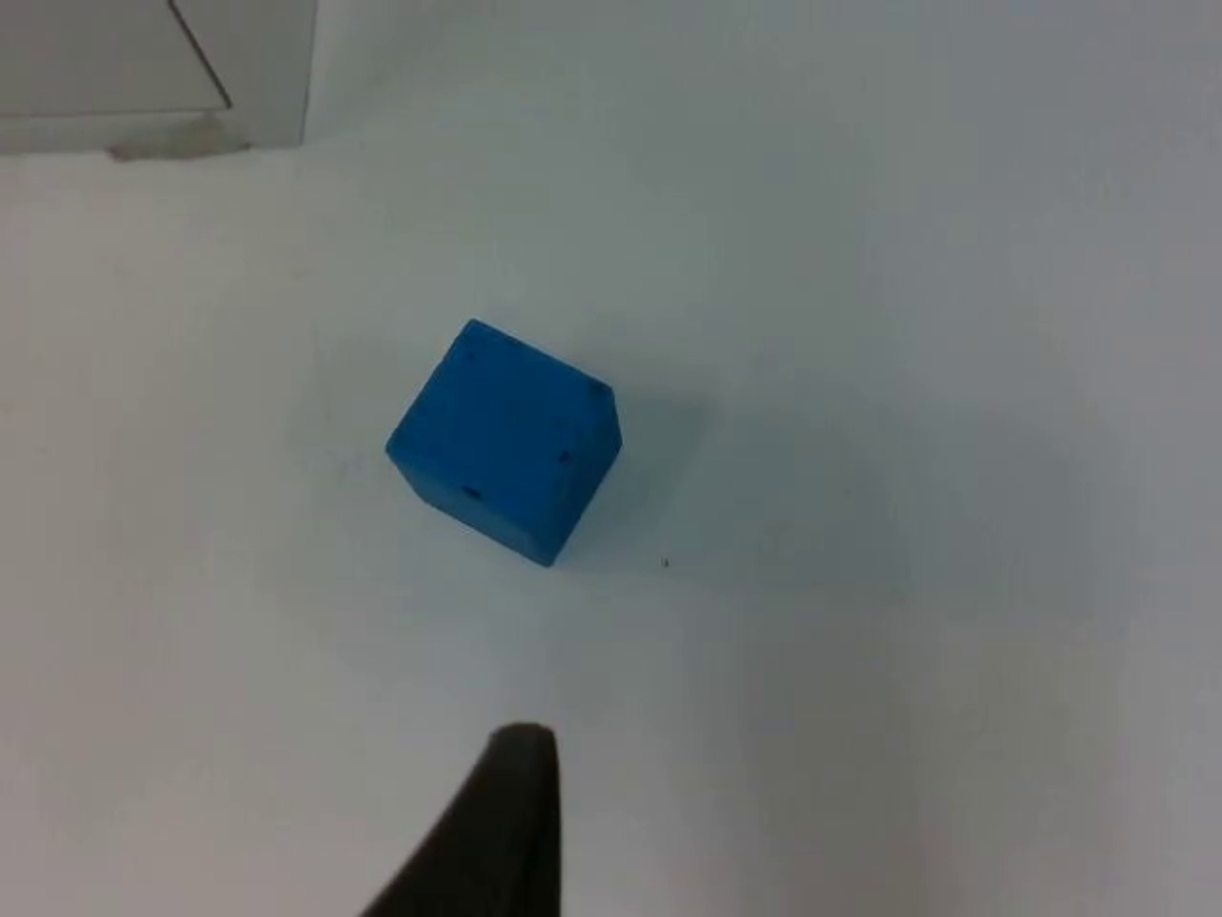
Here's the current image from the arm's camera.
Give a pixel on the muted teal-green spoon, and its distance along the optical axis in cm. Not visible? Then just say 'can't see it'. can't see it
